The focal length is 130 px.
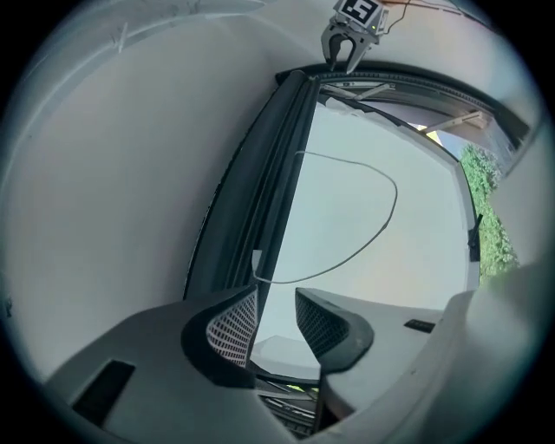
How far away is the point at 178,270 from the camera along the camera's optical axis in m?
0.200

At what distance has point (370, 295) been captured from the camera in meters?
0.221

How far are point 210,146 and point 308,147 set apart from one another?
0.245 metres

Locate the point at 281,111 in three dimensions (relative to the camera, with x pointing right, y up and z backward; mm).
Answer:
(7, 230, -225)

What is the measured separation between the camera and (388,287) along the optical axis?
22.1 cm

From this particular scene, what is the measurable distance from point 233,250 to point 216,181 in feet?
0.565

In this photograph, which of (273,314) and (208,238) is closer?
(208,238)

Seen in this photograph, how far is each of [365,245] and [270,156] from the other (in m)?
0.260

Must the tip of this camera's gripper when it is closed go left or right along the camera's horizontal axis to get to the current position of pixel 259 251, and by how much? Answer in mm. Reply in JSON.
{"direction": "left", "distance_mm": 32}

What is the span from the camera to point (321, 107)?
36.9 centimetres

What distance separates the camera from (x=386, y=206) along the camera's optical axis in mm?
268

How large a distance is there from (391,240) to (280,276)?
0.874ft

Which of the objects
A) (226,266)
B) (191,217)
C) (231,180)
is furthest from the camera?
(191,217)

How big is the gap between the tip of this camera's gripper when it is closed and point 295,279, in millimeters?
147

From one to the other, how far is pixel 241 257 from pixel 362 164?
369mm

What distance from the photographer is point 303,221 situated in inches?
10.69

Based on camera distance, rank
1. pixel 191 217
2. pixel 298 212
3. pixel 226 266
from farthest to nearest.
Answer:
pixel 298 212, pixel 191 217, pixel 226 266

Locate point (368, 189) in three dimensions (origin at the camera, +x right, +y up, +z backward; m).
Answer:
(0.223, 0.080, -0.283)

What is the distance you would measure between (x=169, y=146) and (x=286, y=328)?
0.385 metres

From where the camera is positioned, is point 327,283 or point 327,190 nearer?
point 327,283

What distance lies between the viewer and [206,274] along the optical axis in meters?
0.144

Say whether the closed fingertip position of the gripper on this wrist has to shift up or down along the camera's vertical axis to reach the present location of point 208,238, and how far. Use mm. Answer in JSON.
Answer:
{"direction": "up", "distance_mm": 32}

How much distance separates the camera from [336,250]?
25.2 centimetres

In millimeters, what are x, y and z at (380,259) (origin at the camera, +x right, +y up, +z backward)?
(224, -84, -239)

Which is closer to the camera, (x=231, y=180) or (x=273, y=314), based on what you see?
(x=231, y=180)

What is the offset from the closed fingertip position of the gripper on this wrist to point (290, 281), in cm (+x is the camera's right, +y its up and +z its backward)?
(1.5, -6.3, -13.1)

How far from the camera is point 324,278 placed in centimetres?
23.8
